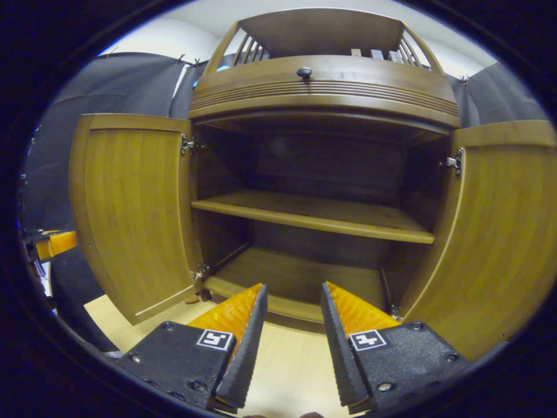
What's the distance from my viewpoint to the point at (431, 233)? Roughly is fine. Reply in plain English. From where the picture was taken, the point at (431, 233) is about 26 cm away.
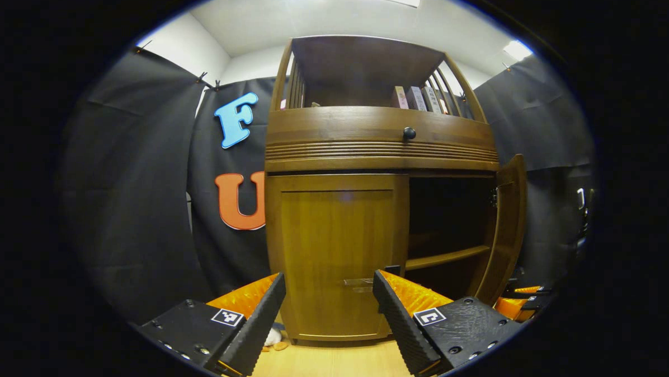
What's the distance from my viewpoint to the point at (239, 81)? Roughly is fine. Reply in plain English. From where the picture was taken, the point at (239, 81) is about 79 cm away.
